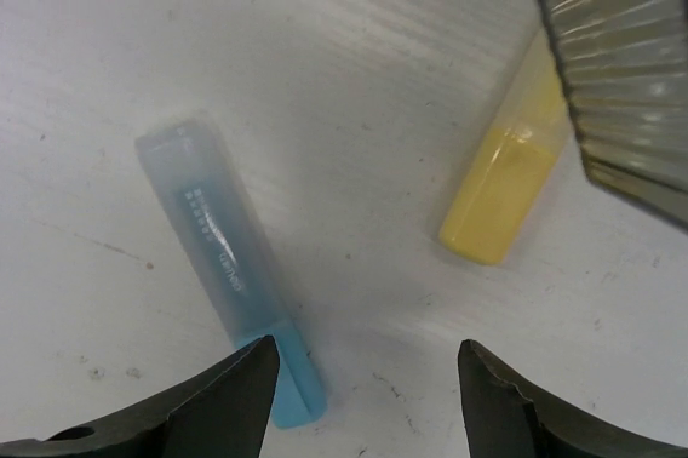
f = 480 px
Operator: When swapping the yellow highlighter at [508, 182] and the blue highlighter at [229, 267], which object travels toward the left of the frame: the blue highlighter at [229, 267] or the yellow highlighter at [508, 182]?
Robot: The yellow highlighter
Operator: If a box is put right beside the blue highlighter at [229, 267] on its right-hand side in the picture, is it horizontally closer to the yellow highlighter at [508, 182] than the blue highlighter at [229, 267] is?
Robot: Yes
